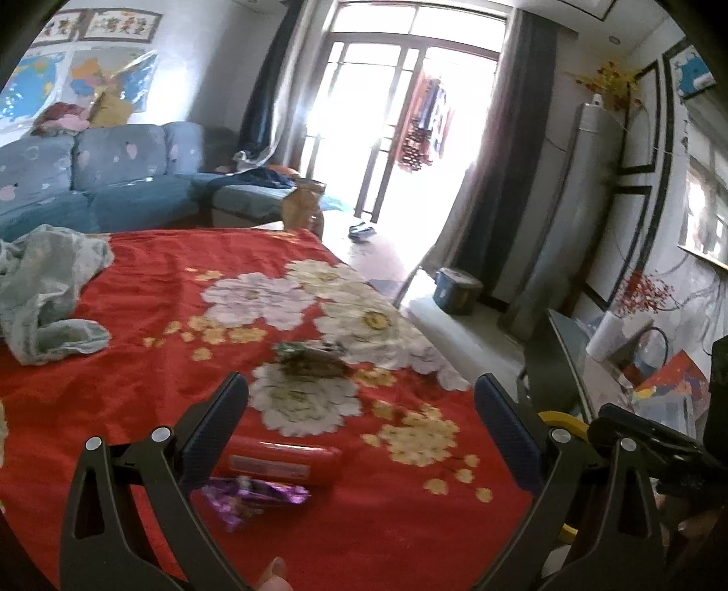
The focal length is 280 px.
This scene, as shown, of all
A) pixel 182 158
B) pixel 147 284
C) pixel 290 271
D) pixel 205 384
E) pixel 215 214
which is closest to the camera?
pixel 205 384

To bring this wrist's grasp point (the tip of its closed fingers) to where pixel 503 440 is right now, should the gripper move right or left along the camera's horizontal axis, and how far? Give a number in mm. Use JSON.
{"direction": "right", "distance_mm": 49}

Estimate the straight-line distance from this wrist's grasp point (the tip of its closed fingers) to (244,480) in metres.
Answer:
0.12

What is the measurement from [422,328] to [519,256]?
993mm

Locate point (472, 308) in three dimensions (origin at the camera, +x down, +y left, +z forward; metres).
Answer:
(0.068, -0.776, 1.865)

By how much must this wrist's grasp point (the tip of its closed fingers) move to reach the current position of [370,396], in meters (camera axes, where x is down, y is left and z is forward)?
(0.064, -0.008, 0.141)

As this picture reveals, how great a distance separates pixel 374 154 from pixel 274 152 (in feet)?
3.18

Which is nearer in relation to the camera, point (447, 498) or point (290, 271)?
point (447, 498)

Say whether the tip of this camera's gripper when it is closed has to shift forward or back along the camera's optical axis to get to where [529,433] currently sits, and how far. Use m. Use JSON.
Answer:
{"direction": "back", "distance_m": 0.064}

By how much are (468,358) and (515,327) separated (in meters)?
0.59

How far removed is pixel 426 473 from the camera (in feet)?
0.67

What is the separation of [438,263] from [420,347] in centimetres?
180.3

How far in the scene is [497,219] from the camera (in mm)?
1769

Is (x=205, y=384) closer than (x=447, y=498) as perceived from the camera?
No

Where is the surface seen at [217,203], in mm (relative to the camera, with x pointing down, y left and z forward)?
(-680, 1033, 1721)

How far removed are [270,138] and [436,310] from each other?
2069mm

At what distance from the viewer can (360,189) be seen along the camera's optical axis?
2.38 meters

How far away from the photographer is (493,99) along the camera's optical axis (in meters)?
1.46

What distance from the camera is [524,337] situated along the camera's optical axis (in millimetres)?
1684

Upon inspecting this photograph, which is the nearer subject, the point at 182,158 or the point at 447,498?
the point at 447,498

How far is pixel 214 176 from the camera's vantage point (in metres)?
1.94

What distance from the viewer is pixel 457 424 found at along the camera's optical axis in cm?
26.3

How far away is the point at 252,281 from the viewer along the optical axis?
0.42 meters

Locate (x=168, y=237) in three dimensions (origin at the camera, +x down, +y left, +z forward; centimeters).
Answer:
(-13.2, 41.8, 48.5)

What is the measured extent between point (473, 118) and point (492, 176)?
984mm

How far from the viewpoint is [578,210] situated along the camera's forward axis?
50.90 inches

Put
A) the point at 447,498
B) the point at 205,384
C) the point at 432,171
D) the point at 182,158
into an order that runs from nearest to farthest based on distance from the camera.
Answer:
the point at 447,498 < the point at 205,384 < the point at 182,158 < the point at 432,171
